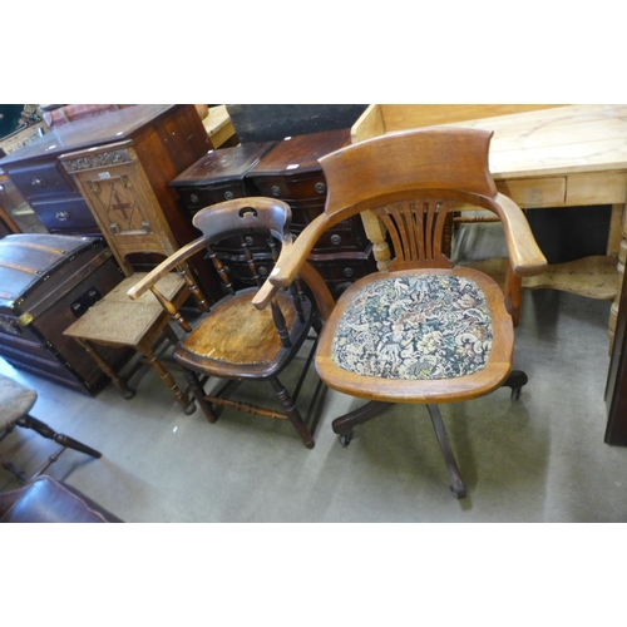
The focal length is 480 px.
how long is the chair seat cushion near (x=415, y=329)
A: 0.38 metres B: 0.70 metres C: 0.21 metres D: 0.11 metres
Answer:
A: 0.38 metres
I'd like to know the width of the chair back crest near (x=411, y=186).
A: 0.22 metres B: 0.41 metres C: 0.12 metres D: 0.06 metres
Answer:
B: 0.41 metres
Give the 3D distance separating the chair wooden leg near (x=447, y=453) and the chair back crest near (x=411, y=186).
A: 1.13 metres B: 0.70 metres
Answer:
B: 0.70 metres
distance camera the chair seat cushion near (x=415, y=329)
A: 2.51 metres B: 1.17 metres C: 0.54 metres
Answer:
B: 1.17 metres
